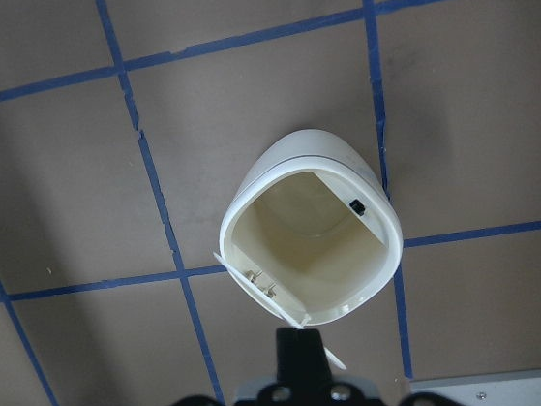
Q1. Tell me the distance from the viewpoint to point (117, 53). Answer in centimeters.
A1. It's 42.9 centimeters away.

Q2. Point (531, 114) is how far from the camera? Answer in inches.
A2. About 16.4 inches from the camera.

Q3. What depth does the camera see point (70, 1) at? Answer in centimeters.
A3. Estimated at 41.3 centimeters.

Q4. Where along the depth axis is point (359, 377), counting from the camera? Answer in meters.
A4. It's 0.558 meters away.

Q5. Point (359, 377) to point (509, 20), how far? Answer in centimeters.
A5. Estimated: 42.3 centimeters.

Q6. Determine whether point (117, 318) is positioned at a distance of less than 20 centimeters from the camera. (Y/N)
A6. N.

